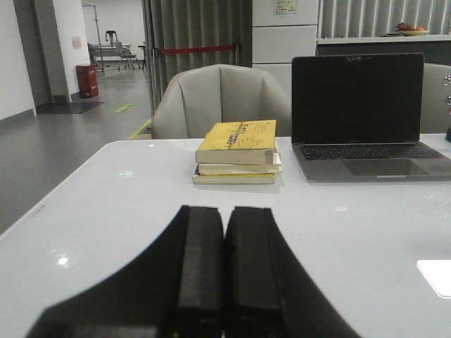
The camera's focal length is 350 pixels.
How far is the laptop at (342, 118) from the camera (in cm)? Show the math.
Real size ≈ 28.8 cm
Endpoints: (292, 120), (419, 116)
Apparent size = √((419 − 292)² + (120 − 116)²) = 127 px
Depth = focal length × real size ÷ apparent size = 350 × 28.8 ÷ 127 = 79.4 cm
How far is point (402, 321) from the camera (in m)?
0.336
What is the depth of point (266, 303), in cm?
7.1
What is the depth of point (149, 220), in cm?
53.4
